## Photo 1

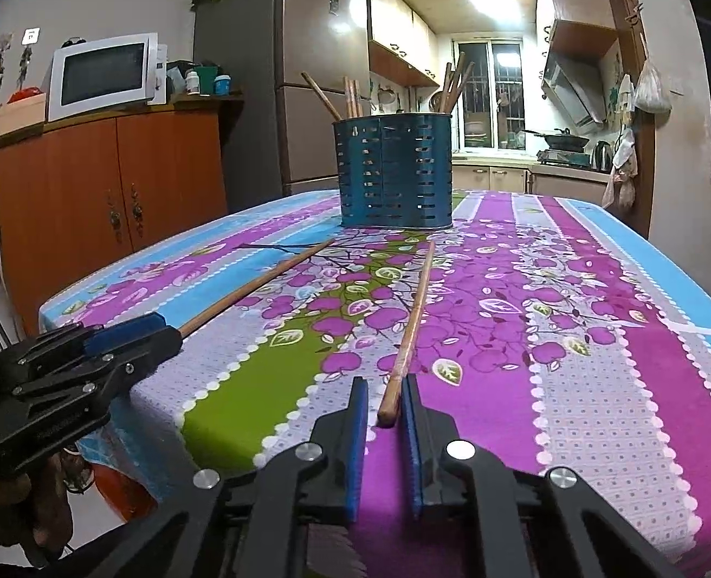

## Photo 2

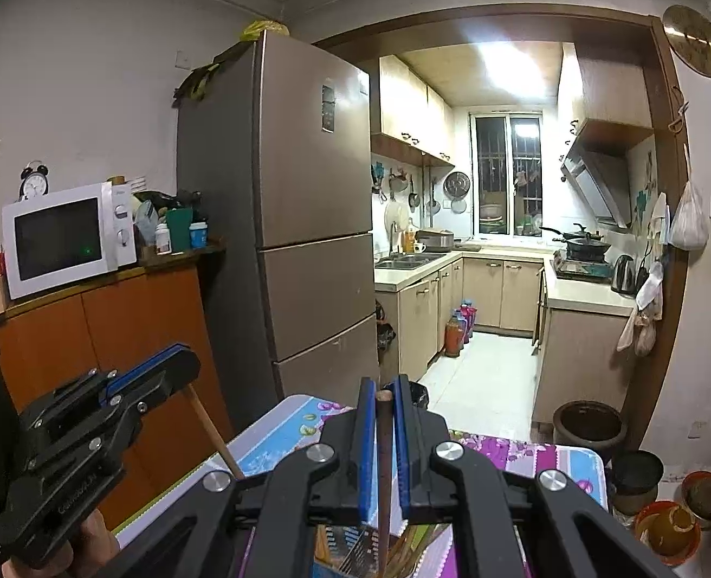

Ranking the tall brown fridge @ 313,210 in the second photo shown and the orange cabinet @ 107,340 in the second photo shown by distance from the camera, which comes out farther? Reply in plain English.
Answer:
The tall brown fridge, I'd say.
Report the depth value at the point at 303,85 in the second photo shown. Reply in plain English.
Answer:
Its depth is about 92.1 cm.
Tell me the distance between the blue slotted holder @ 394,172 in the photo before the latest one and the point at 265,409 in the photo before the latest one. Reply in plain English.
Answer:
About 31.4 cm.
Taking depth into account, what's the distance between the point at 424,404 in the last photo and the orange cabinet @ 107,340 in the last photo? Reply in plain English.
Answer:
Looks like 143.4 cm.
